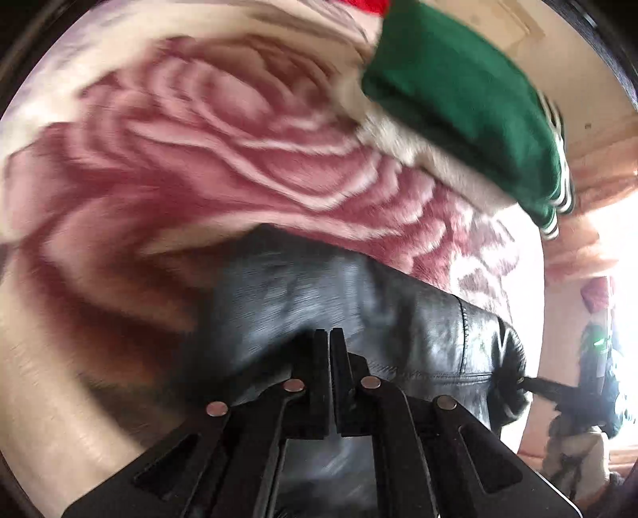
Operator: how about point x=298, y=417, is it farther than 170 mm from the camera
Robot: no
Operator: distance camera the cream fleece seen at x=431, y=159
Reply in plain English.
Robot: Its depth is about 273 mm.
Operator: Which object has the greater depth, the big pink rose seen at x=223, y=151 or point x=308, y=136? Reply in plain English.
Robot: Farther: point x=308, y=136
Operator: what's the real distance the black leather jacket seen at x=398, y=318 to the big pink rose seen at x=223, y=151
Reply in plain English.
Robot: I'd say 184 mm.
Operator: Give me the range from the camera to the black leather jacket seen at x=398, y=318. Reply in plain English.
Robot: I'd say 153 mm.
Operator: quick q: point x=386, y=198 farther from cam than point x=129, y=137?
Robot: yes
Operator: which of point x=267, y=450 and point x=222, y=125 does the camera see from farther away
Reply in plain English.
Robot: Point x=222, y=125, by depth.
